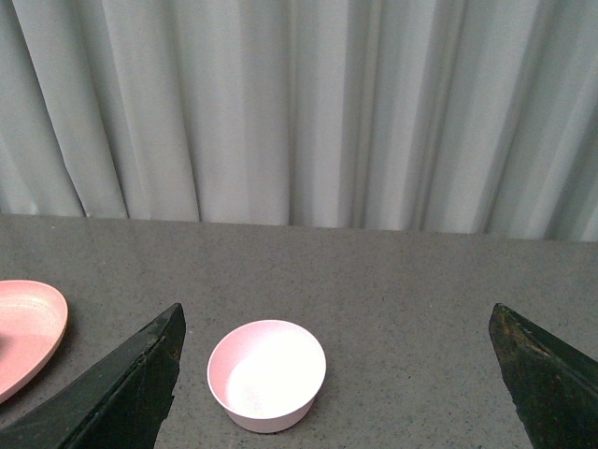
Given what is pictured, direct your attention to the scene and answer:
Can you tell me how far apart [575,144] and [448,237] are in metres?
0.247

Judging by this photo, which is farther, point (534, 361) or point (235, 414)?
point (235, 414)

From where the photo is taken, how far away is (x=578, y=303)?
0.535 m

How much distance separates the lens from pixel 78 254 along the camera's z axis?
63.1 centimetres

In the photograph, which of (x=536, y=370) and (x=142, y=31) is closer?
(x=536, y=370)

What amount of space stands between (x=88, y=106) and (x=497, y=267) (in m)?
0.729

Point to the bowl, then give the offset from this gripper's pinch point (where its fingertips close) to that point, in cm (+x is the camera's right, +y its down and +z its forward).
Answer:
(266, 374), offset (-4.5, 14.5, 32.7)

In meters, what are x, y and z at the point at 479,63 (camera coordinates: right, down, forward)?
(0.284, -0.261, 0.581)

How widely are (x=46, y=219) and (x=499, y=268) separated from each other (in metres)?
0.848

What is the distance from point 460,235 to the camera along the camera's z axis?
0.699 m

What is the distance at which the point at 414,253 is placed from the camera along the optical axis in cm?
64.5

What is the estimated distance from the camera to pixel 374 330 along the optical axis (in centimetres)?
48.6

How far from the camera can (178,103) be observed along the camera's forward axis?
0.619 m

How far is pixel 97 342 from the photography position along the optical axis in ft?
1.531

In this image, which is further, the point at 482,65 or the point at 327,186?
the point at 327,186

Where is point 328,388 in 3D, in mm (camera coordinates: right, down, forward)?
(32, 178, 413)

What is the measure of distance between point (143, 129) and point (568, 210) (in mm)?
778

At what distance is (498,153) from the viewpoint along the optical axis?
2.080 feet
